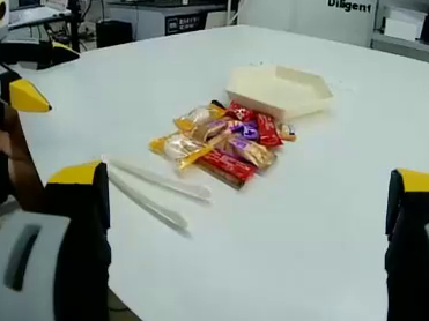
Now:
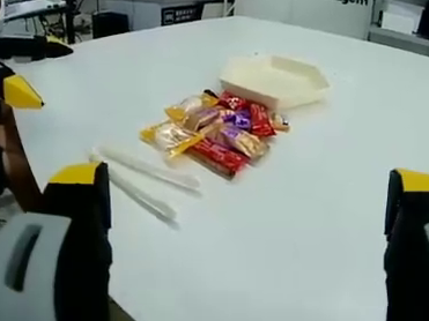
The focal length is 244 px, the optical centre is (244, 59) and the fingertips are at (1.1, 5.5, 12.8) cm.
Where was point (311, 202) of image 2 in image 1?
[317, 209]
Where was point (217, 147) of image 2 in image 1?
[227, 157]
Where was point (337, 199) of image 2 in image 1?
[341, 205]
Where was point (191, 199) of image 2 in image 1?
[200, 208]
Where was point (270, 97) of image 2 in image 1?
[276, 107]
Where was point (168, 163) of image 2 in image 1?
[178, 173]
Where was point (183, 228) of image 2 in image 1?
[193, 236]
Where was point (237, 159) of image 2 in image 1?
[246, 169]
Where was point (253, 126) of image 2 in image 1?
[261, 136]
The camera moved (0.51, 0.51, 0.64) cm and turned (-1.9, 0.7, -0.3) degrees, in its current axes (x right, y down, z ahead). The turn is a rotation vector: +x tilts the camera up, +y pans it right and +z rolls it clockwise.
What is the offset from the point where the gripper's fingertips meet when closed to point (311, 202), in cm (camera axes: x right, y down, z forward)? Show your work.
Match in image 1: (317, 209)
Lens distortion: too large to triangulate
Depth ≈ 20.7 cm
Right of the camera ≈ 6.7 cm
Down from the camera ≈ 14.3 cm
Offset = (right, down, depth) − fingertips = (6.7, 14.3, 20.7) − (1.1, 5.5, 12.8) = (5.6, 8.8, 7.9) cm
Is that point where the fingertips would close? no
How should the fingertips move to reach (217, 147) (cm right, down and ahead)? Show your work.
Match in image 1: (227, 157)
Lens distortion: small
Corrected for the turn = (227, 157) rotated by (1.9, -0.7, 0.3) degrees = (224, 148)
Parallax in x = 224 − 217 = 7 px, too small to triangulate
Depth ≈ 26.7 cm
Right of the camera ≈ -3.1 cm
Down from the camera ≈ 10.1 cm
Offset = (right, down, depth) − fingertips = (-3.1, 10.1, 26.7) − (1.1, 5.5, 12.8) = (-4.2, 4.6, 13.9) cm
Is that point where the fingertips would close? no
